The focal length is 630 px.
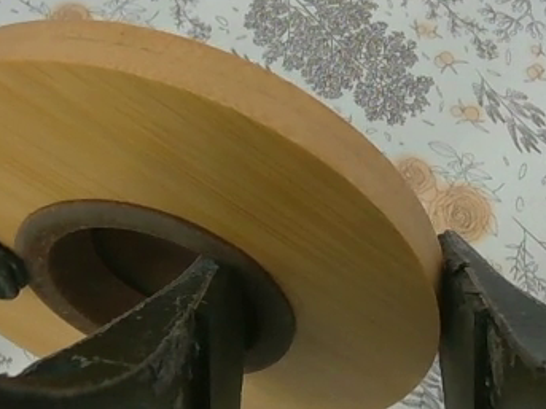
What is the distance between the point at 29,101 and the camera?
103 millimetres

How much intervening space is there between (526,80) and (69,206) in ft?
1.329

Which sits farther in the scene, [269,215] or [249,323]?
[249,323]

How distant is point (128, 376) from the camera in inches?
2.82

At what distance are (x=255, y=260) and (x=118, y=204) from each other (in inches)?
1.03

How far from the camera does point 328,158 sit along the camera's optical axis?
9.6 cm

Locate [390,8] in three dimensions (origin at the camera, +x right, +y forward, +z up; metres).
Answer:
(0.091, 0.467, 0.151)

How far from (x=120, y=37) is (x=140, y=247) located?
64 millimetres

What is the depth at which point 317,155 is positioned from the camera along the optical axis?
95 mm

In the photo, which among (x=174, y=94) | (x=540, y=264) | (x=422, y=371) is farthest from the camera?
(x=540, y=264)

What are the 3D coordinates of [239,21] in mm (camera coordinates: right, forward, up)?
(-25, 472, 139)

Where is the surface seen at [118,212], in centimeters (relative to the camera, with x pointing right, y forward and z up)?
(-2.7, 11.6, -0.1)

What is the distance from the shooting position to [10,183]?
0.120m

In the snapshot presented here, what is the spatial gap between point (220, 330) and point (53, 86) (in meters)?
0.047

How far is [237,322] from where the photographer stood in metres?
0.122

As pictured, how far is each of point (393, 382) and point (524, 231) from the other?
312 millimetres

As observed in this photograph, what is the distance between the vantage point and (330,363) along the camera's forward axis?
136 mm

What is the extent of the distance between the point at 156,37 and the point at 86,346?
0.046 m

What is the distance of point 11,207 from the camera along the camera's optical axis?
0.413 feet

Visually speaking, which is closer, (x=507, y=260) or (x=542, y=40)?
(x=507, y=260)

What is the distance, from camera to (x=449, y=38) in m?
0.457

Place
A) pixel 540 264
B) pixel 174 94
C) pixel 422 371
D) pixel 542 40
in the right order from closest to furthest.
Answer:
pixel 174 94 → pixel 422 371 → pixel 540 264 → pixel 542 40

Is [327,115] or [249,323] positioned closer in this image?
[327,115]
